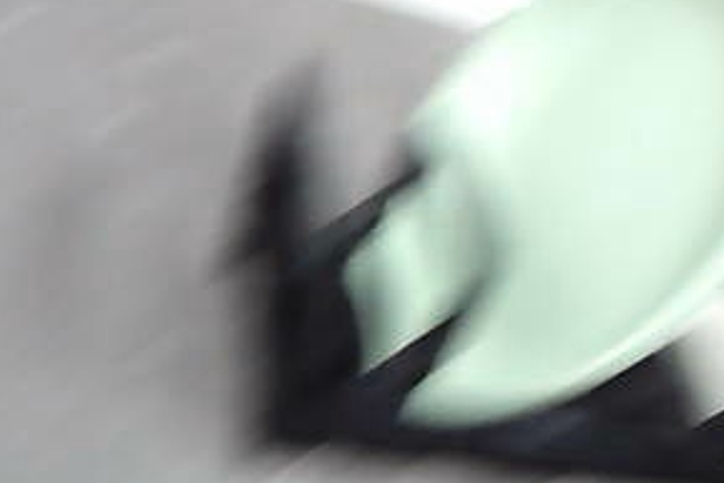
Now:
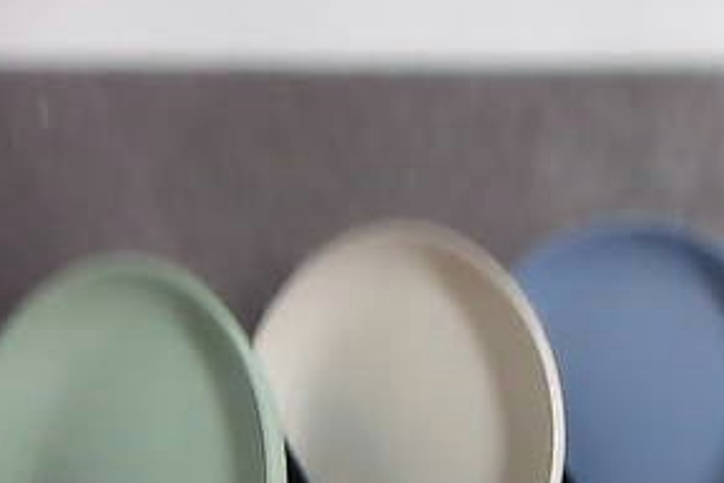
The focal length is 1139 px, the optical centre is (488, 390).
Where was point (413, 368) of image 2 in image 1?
out of view
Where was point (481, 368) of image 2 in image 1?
out of view
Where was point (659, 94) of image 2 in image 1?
out of view
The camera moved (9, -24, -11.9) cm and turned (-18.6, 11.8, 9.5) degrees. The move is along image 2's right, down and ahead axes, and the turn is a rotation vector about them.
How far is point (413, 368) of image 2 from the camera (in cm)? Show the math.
Match in image 1: out of view, so can't triangulate
Depth ≈ 54.1 cm
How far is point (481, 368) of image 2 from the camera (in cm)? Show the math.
Match in image 1: out of view, so can't triangulate
Depth ≈ 51.3 cm
